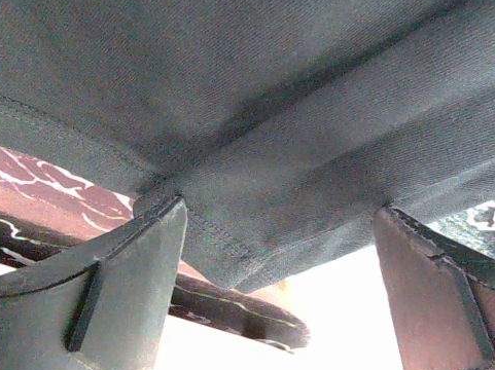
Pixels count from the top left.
The gripper tips — how far from the black t-shirt @ column 292, row 62, in cm? Just the number.
Answer:
5.8
